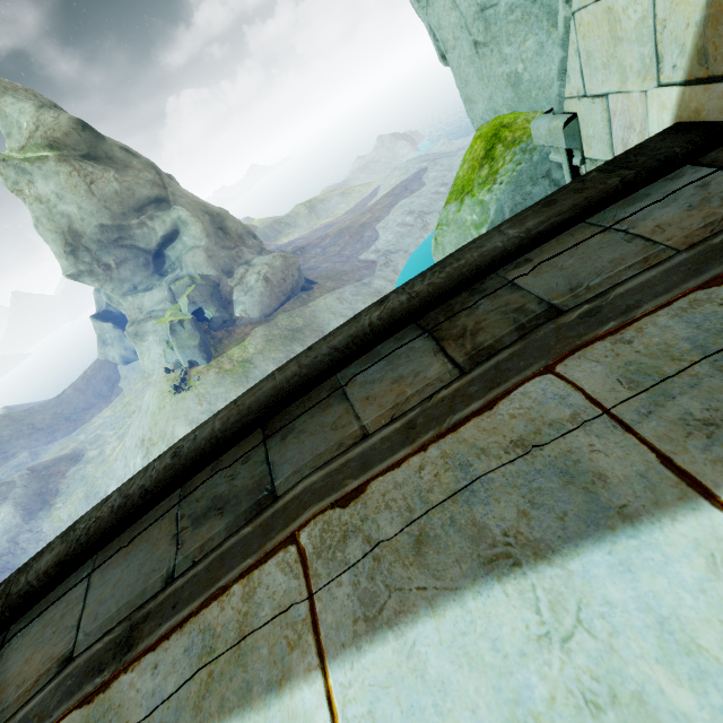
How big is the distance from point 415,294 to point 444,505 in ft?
3.53

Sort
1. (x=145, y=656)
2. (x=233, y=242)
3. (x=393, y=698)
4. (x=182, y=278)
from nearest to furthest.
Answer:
(x=393, y=698) → (x=145, y=656) → (x=182, y=278) → (x=233, y=242)

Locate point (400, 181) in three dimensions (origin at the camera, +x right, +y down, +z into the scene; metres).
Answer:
(5.98, -27.65, 55.47)

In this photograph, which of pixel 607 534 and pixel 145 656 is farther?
pixel 145 656

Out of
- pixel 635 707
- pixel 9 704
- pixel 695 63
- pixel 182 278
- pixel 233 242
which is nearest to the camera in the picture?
pixel 635 707

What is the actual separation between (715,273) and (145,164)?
44.8 metres

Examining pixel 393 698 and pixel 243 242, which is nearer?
pixel 393 698

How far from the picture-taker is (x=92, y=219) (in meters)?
33.0

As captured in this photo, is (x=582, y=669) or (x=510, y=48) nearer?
(x=582, y=669)

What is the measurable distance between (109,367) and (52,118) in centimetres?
3359

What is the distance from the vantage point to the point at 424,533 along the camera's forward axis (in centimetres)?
98

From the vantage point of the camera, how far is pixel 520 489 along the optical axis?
93 centimetres

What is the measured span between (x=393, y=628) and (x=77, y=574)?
1.65 metres

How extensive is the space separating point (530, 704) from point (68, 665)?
1.56 metres

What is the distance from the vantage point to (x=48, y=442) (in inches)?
1857

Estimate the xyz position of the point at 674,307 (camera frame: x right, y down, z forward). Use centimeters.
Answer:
(95, -16, 109)

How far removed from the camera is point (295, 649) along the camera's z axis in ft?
3.05

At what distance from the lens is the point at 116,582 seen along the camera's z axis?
1481 millimetres

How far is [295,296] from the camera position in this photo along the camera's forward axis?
3584cm

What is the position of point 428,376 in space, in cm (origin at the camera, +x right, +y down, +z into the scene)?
(27, 6, 143)

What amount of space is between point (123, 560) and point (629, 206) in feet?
8.79

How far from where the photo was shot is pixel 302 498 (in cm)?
130

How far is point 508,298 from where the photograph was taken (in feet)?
5.02
